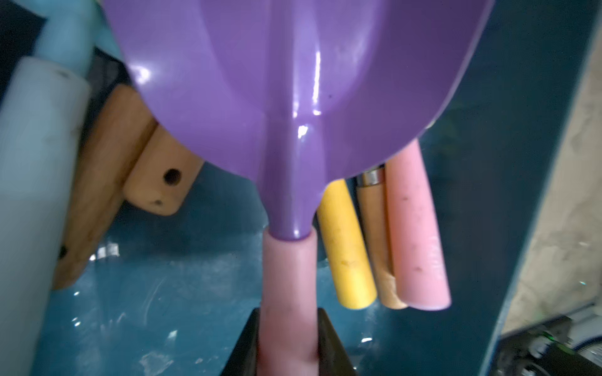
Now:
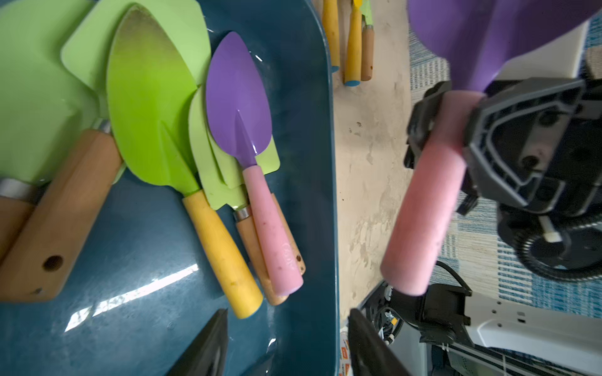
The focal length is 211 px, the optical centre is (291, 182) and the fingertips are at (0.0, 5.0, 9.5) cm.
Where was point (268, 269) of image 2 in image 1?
[396, 262]
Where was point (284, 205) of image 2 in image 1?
[433, 180]
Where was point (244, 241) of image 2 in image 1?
[364, 213]
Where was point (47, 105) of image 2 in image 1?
out of view
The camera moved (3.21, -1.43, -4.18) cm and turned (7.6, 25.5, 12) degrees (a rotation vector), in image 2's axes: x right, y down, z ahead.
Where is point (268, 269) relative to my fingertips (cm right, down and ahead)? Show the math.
Match in image 1: (396, 262)
Lens distortion: small
Without the rotation = (396, 262) rotated by (-7.6, -25.5, -12) degrees = (313, 271)
Shift in x = 313 − 268 = 45 px
Pixels from centre = 313 − 291 = 22 px
Depth = (focal length × move right − pixels from centre × move ahead) / shift = (211 × 3.21 − 22 × (-4.18)) / 45 = (677.31 − (-91.96)) / 45 = 769.27 / 45 = 17.1 cm
Right of the camera ≈ -1.9 cm
Down from the camera ≈ 6.6 cm
Offset = (right, down, depth) − fingertips = (-1.9, 6.6, 17.1) − (0.0, 5.0, 9.5) = (-1.9, 1.6, 7.6) cm
Between the fingers? no
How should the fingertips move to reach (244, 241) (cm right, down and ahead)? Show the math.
Match in image 1: (364, 213)
Lens distortion: small
Without the rotation = (364, 213) rotated by (-7.6, -25.5, -12) degrees = (276, 234)
Shift in x = 276 − 244 = 32 px
Pixels from centre = 276 − 291 = -15 px
Depth = (focal length × move right − pixels from centre × move ahead) / shift = (211 × 3.21 − (-15) × (-4.18)) / 32 = (677.31 − 62.7) / 32 = 614.61 / 32 = 19.2 cm
Right of the camera ≈ -4.3 cm
Down from the camera ≈ 5.0 cm
Offset = (right, down, depth) − fingertips = (-4.3, 5.0, 19.2) − (0.0, 5.0, 9.5) = (-4.3, 0.0, 9.7) cm
Between the fingers? no
